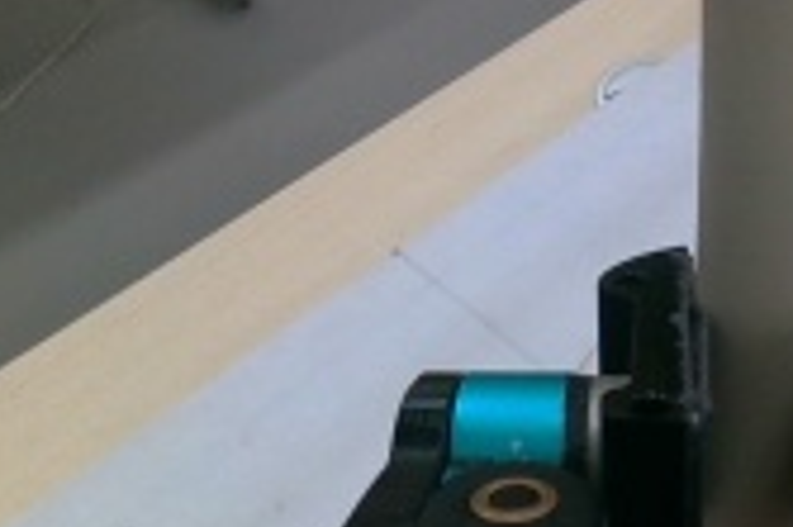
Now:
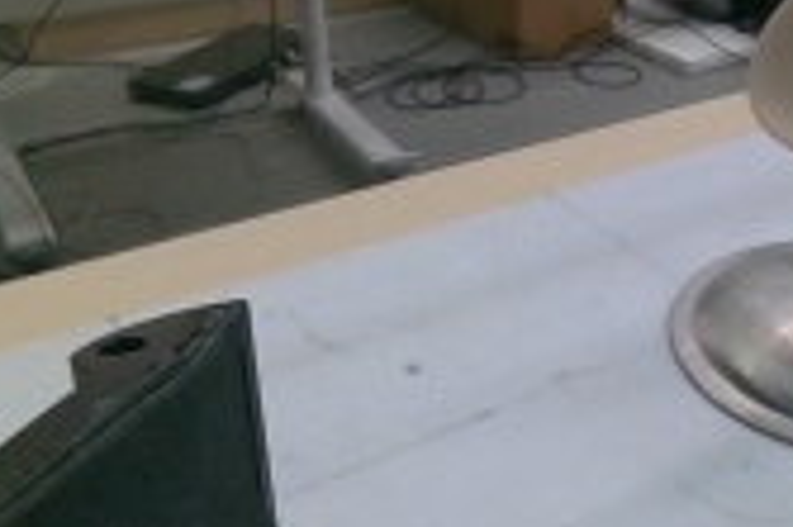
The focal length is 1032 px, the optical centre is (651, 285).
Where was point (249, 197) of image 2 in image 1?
[83, 26]
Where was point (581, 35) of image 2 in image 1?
out of view
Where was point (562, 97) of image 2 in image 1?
out of view
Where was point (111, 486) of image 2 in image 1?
on the gripper
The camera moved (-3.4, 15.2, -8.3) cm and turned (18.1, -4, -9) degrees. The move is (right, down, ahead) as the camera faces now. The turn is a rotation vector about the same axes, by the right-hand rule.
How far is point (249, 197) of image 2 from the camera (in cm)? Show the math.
Match in image 1: (83, 26)
Lens distortion: small
Without the rotation = (83, 26) rotated by (-18.1, 4, 9) degrees = (212, 285)
Disparity in y = 285 - 197 = 88 px
Pixels from centre = 285 - 285 = 0 px
Depth = (focal length * move down - pixels from centre * move ahead) / disparity = (1032 * 15.2 - 0 * (-8.3)) / 88 = (15686.4 - 0) / 88 = 15686.4 / 88 = 178.3 cm
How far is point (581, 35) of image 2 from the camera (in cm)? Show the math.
Match in image 1: out of view, so can't triangulate
Estimated depth: about 257.6 cm
